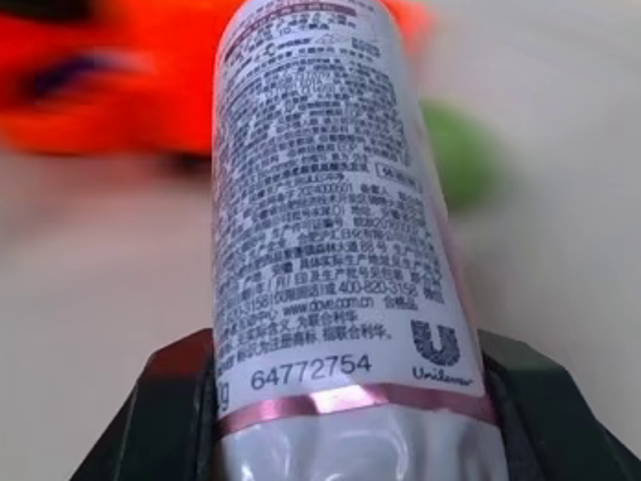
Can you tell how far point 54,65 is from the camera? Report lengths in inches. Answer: 9 inches.
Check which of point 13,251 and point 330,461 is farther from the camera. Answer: Point 13,251.
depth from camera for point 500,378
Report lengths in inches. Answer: 3 inches.
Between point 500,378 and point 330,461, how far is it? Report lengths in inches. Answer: 1 inch.
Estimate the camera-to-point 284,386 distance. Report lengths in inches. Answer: 3 inches.
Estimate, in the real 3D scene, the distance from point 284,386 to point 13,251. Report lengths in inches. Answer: 7 inches.
